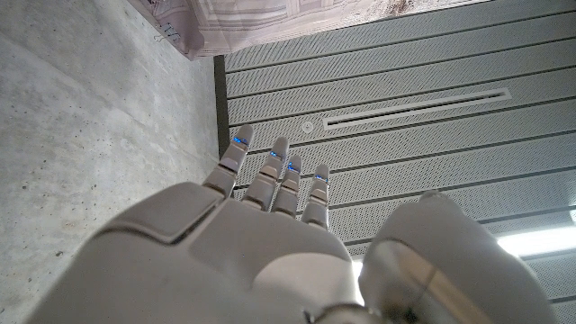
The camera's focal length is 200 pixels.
Q1. What's the depth to the spot at (506, 48)?
[A] 0.9 feet
[B] 2.6 feet
[C] 4.6 feet
[D] 1.5 feet
A1. [C]

Q2. Figure out whether the spot at (157, 84) or the spot at (387, 115) is nearer the camera.
[A] the spot at (387, 115)
[B] the spot at (157, 84)
A2. [B]

Q3. What is the depth value of the spot at (275, 78)?
[A] 3.2 feet
[B] 4.7 feet
A3. [B]

Q4. At what distance from the camera does the spot at (456, 143) appear?
[A] 4.1 feet
[B] 2.1 feet
A4. [A]

